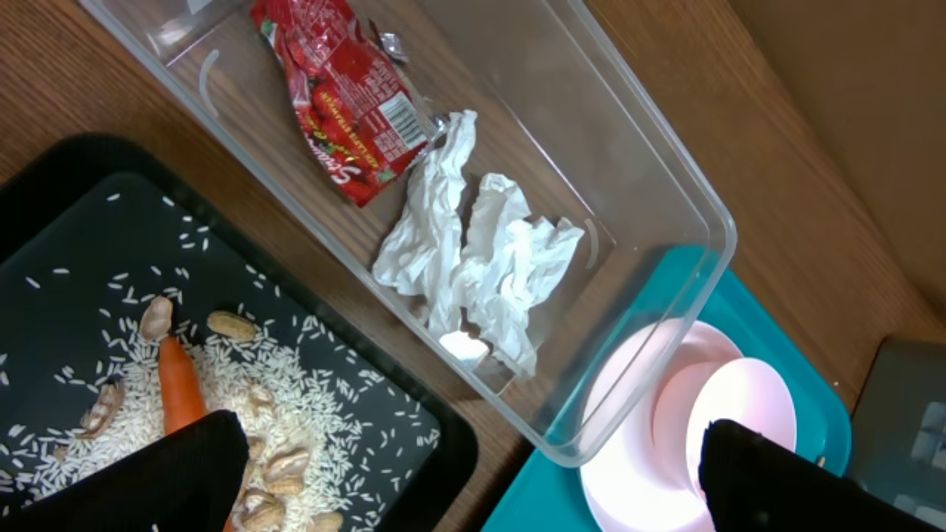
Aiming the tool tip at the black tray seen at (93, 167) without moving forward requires 19.8 centimetres to the left and 1.0 centimetres up.
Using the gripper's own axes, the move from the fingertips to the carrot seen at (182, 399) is 14.9 centimetres to the left, 9.6 centimetres down and 11.8 centimetres forward.
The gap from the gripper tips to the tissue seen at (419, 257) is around 20.8 centimetres.
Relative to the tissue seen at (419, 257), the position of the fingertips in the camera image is lower.
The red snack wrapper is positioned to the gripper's left.
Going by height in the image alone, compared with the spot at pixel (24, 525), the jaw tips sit higher.
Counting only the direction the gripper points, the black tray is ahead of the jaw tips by 17.4 centimetres.
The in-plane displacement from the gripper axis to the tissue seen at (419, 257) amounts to 3.4 centimetres to the left and 5.3 centimetres down.
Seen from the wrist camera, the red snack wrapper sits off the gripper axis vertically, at 3.0 centimetres up.
